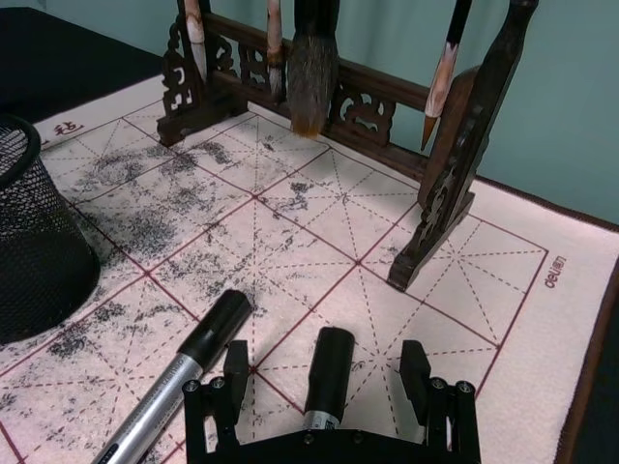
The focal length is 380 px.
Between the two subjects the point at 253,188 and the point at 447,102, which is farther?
the point at 253,188

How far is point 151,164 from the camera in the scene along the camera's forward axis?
1.104ft

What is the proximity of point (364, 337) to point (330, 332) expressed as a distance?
2.7cm

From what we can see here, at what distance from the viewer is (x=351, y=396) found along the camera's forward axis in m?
0.198

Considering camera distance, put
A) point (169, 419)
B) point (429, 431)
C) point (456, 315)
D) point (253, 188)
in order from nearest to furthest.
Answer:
point (429, 431), point (169, 419), point (456, 315), point (253, 188)

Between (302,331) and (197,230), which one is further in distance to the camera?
(197,230)

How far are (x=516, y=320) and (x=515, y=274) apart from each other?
0.128 ft

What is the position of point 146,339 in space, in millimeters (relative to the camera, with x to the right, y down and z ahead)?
(-92, 62, 218)

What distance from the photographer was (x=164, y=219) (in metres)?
0.287

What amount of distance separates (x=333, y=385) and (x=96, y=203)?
0.762 ft

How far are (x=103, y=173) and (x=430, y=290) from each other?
0.281 meters

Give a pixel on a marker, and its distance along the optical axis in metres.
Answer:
(324,387), 0.184 metres

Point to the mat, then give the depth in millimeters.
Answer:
[485,291], 246 millimeters

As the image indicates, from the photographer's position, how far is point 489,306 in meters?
0.238

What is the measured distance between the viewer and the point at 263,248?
26.9 centimetres

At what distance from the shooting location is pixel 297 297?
0.790 ft

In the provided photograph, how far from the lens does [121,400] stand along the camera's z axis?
0.635 ft

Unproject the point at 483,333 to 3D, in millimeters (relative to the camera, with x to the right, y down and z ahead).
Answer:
(105, 60, 225)

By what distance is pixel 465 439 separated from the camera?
116 millimetres
